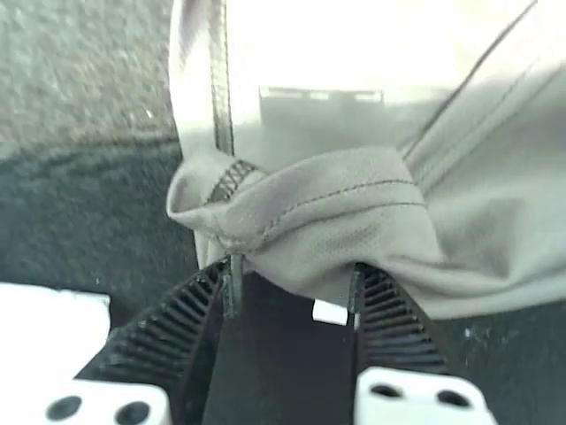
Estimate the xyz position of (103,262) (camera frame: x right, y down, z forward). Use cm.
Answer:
(-6.9, 2.3, 16.4)

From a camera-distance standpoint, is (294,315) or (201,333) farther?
(294,315)

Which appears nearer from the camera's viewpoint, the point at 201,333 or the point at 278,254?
the point at 201,333

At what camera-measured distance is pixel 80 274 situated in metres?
0.166

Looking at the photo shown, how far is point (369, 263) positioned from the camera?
134 mm

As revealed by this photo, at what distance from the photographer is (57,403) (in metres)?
0.072

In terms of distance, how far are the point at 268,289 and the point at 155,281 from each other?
4.8 centimetres

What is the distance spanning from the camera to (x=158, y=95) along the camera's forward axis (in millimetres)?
134

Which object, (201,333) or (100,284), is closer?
(201,333)

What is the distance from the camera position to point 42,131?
0.138m

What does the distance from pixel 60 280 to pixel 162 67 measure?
0.098 m

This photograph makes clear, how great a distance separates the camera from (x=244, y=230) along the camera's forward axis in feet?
0.444

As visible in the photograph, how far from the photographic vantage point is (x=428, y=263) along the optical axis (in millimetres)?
144

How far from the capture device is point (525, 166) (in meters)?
0.140

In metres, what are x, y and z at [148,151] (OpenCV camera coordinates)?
(-0.044, -0.019, 0.142)

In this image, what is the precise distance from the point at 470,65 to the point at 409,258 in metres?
0.067

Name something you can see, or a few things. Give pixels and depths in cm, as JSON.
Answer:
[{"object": "shirt", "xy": [354, 221], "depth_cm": 13.4}]

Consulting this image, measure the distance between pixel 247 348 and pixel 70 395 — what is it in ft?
0.416
